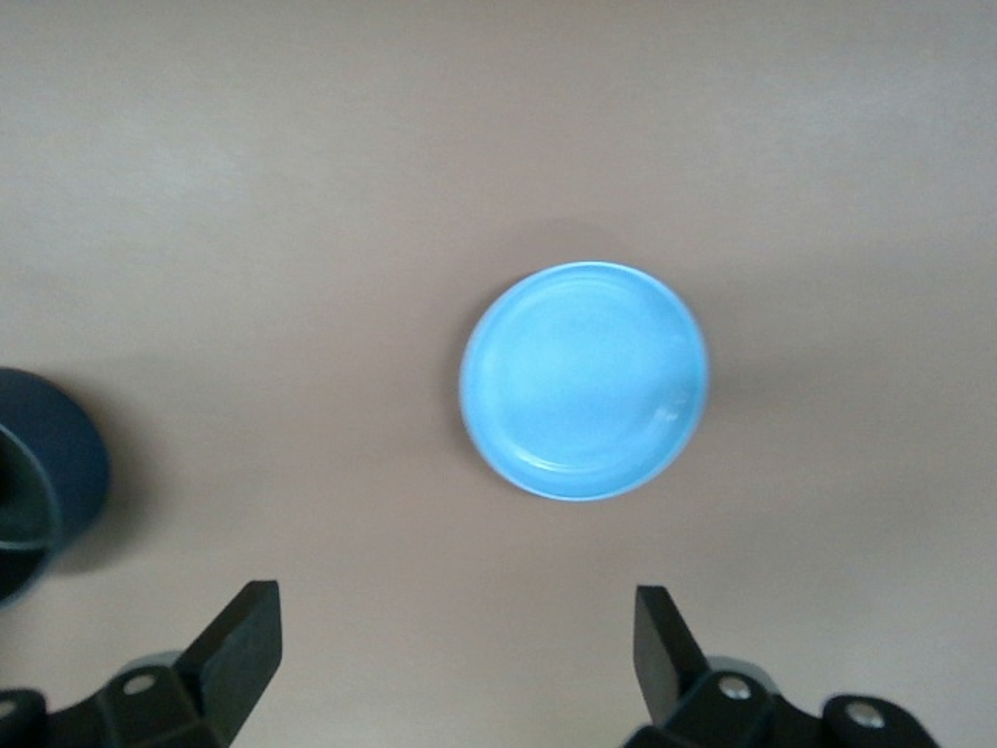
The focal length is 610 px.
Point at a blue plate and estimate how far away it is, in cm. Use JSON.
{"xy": [586, 366], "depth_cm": 49.8}
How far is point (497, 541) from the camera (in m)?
0.538
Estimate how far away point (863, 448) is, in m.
0.550
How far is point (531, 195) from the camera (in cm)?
46.9
